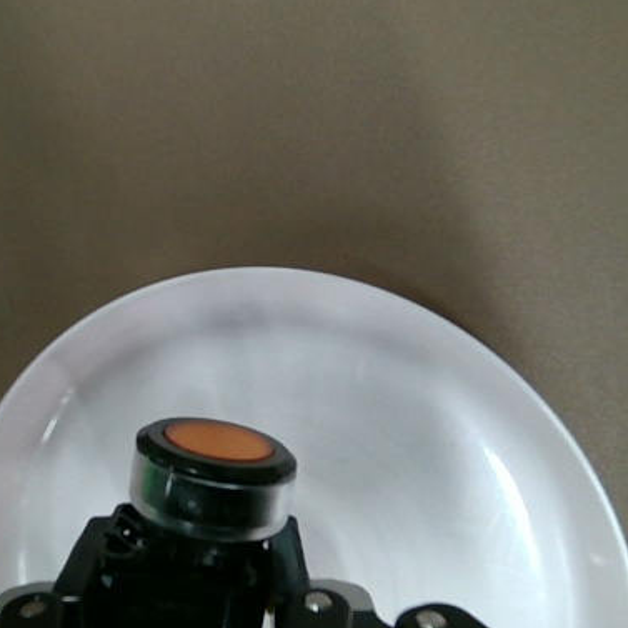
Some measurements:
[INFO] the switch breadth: 3 centimeters
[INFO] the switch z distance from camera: 13 centimeters
